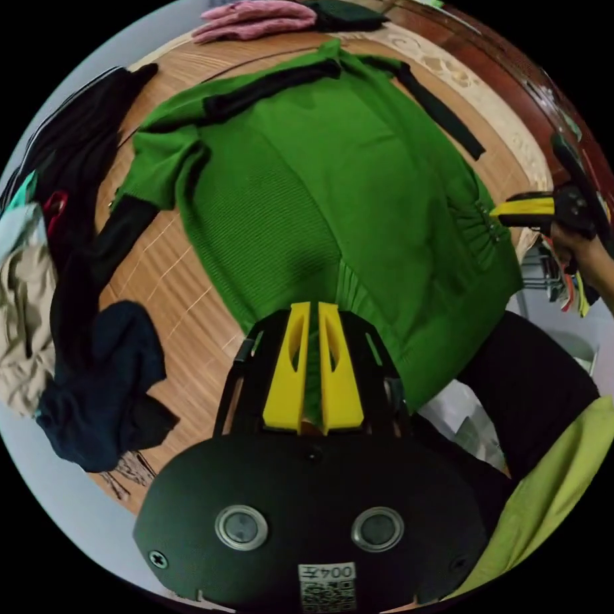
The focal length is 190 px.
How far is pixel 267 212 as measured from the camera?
0.224 m

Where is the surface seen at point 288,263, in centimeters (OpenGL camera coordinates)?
(-2.4, 5.5, -23.2)

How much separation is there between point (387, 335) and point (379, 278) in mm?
82

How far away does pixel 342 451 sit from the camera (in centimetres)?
4.5

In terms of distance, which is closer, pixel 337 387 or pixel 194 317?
pixel 337 387

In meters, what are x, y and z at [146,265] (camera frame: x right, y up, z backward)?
(-0.243, 0.063, -0.217)

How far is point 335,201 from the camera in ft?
0.748

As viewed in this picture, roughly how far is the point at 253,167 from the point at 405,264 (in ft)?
0.841

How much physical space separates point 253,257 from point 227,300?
6.4cm

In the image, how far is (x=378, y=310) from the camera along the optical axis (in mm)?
248

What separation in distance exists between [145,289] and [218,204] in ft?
0.550

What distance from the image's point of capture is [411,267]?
0.241 metres

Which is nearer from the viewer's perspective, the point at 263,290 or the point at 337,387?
the point at 337,387

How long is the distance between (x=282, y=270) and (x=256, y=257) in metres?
0.038

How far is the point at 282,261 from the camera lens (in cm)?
23.1

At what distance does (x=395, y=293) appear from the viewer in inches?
9.62

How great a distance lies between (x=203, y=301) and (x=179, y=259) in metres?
0.072

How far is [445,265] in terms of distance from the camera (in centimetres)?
25.2

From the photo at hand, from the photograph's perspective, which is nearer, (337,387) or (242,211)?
(337,387)

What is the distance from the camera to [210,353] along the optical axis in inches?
9.32

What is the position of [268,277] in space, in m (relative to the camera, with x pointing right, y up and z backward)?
(-0.049, 0.038, -0.232)
